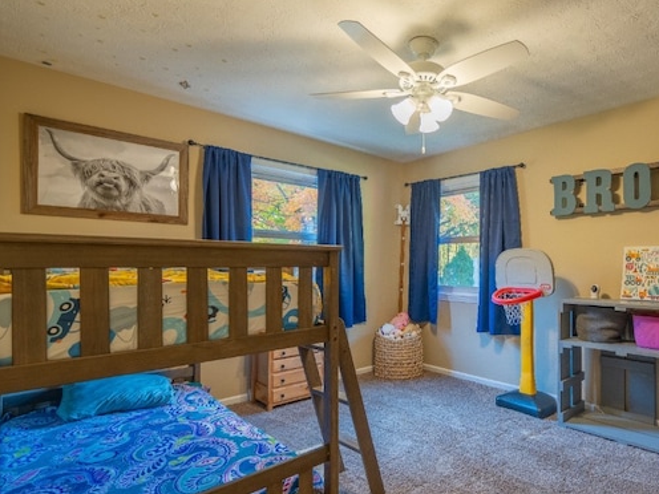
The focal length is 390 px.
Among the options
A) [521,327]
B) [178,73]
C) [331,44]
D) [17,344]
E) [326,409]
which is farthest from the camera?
[521,327]

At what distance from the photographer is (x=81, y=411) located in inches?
88.8

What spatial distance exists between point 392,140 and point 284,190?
3.80 ft

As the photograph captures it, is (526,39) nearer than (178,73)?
Yes

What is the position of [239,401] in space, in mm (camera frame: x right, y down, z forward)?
(-766, 1345, 3398)

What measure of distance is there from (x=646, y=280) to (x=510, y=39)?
196 centimetres

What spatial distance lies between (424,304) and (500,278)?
3.61ft

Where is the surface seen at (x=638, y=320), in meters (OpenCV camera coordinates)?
(2.06, 0.49, 2.42)

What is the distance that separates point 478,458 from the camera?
2288 millimetres

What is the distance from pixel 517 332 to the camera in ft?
11.2

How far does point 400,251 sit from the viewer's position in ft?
15.1

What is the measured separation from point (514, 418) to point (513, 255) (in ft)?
4.31

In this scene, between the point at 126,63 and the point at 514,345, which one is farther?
the point at 514,345

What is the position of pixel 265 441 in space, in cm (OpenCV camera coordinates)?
(-30, 94, 186)

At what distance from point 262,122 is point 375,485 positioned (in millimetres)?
2939

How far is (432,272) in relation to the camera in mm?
4141

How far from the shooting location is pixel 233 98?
3.04 meters

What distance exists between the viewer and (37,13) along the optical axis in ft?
6.92

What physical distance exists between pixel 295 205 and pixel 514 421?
2675 millimetres

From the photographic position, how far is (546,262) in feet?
9.80

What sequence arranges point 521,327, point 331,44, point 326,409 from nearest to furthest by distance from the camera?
point 326,409 < point 331,44 < point 521,327

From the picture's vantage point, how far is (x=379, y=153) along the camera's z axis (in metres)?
4.31

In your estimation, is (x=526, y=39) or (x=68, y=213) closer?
(x=526, y=39)
